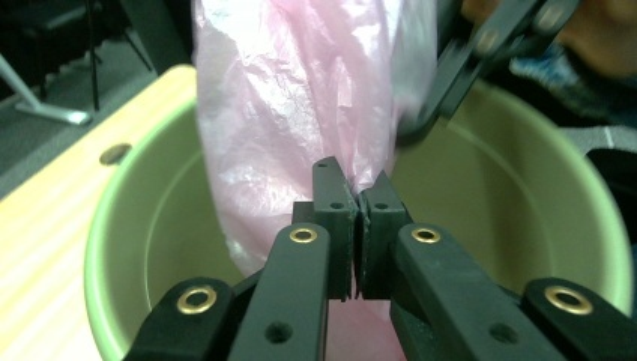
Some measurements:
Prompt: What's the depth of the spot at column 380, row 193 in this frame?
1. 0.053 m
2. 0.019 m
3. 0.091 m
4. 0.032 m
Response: 3. 0.091 m

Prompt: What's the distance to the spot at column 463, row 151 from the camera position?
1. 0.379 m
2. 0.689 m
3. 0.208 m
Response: 3. 0.208 m

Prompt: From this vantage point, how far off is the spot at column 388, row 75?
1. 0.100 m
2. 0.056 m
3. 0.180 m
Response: 1. 0.100 m

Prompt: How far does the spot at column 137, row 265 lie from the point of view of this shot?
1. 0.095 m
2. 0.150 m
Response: 2. 0.150 m

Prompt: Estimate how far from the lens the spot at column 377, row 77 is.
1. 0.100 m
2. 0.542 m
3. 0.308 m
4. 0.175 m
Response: 1. 0.100 m

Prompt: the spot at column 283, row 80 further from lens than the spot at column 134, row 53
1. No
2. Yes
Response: 1. No

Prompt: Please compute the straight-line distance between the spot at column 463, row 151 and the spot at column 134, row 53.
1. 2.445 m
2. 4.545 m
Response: 1. 2.445 m

